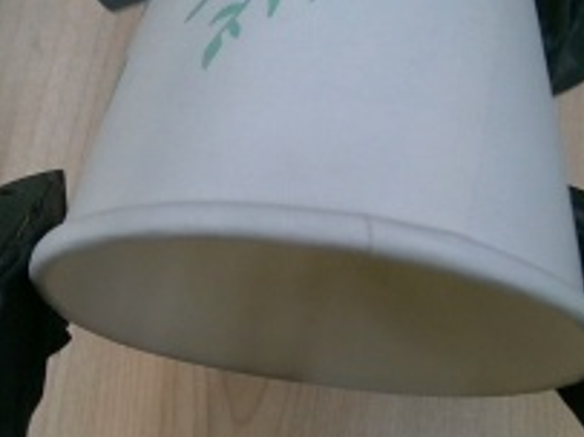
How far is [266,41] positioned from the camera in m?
0.065

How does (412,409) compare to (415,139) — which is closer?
(415,139)

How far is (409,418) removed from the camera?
0.622ft

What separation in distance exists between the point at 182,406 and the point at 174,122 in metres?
0.131

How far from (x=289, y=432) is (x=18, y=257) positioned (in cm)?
12.6

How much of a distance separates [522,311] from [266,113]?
34 millimetres

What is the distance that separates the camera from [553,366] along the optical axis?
0.081 metres

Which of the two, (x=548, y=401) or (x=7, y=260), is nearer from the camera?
(x=7, y=260)

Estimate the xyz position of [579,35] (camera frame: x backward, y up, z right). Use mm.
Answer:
(-92, 26, 40)

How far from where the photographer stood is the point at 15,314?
0.074 metres

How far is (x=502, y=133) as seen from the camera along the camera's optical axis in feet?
0.221

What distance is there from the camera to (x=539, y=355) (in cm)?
7.9

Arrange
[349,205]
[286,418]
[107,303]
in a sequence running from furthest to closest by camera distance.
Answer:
[286,418] > [107,303] > [349,205]

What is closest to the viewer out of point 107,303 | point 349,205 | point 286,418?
point 349,205

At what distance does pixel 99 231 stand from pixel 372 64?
1.26 inches

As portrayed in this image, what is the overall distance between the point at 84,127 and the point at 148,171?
0.136m

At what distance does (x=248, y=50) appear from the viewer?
0.215ft

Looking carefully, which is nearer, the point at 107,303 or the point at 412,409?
the point at 107,303

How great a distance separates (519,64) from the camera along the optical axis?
0.241 feet

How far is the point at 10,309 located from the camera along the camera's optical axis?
71mm

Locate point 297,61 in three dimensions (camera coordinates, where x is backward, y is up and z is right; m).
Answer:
(-0.064, 0.016, 0.000)

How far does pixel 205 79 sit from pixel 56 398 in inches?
5.36

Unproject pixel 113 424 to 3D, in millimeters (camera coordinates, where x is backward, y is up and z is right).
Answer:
(-172, -58, -50)
